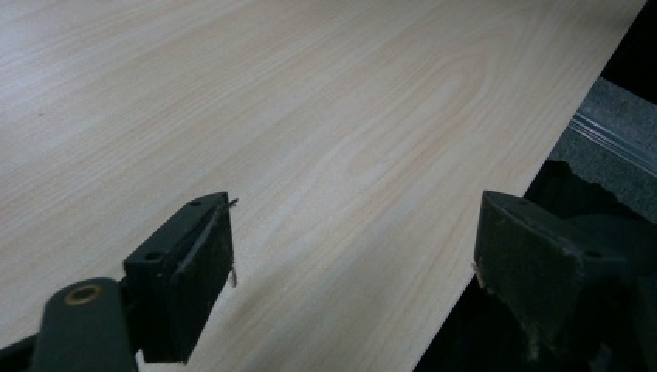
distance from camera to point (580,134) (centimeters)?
Roughly 104.5 cm
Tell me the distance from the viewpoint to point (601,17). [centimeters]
Roughly 25.2 cm
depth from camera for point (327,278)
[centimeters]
Roughly 12.8 cm
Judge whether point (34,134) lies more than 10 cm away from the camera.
Yes
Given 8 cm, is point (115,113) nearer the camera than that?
No
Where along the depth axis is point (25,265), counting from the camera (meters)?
Roughly 0.117 m
